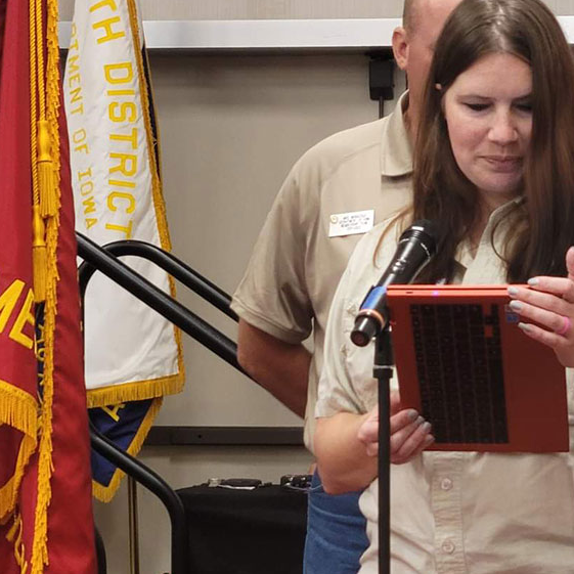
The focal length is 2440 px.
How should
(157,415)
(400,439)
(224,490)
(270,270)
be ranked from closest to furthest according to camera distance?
(400,439), (270,270), (224,490), (157,415)

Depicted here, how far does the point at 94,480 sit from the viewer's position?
6.74 meters

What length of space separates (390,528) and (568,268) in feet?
1.23

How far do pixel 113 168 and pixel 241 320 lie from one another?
227cm

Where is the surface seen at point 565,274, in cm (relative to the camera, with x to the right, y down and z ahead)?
(30, -1, 258)

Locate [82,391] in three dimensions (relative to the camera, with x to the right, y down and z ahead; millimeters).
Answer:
(-407, 207, 4851)

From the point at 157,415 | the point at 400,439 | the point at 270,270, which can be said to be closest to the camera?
the point at 400,439

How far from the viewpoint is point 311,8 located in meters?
7.27

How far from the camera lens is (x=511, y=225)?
2.68 m

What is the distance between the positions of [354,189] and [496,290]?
1954 mm

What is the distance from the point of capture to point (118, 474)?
267 inches

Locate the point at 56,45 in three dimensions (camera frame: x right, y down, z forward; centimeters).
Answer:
(-46, -49, 493)

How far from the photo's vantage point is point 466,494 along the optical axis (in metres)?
2.56

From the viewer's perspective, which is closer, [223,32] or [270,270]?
[270,270]

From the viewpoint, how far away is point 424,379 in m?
2.43

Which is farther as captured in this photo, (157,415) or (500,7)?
(157,415)

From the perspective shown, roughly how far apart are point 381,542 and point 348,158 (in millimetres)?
2012

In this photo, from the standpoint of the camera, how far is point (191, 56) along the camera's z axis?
291 inches

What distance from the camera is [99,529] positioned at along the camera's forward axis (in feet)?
24.6

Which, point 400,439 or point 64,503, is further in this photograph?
point 64,503

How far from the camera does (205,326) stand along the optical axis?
534cm

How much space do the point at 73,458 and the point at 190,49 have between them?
107 inches

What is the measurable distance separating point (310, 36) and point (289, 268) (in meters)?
2.84
